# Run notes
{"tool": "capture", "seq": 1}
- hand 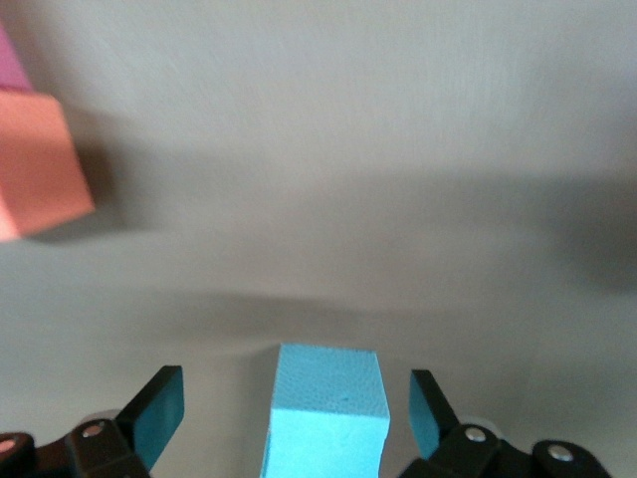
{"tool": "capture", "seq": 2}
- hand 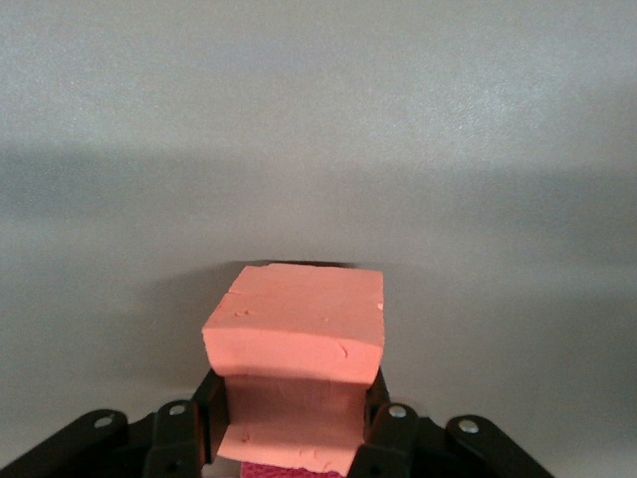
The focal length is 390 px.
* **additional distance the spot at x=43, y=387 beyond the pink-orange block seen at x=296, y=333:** 7 cm
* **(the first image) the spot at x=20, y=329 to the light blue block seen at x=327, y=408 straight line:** 20 cm
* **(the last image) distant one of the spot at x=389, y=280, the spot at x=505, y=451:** the spot at x=389, y=280
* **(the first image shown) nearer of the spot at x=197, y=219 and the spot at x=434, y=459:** the spot at x=434, y=459
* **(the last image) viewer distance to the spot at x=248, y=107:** 17 cm
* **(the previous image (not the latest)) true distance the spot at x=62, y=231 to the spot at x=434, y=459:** 22 cm
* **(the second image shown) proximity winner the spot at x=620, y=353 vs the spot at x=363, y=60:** the spot at x=363, y=60
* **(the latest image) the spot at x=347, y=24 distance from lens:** 17 cm
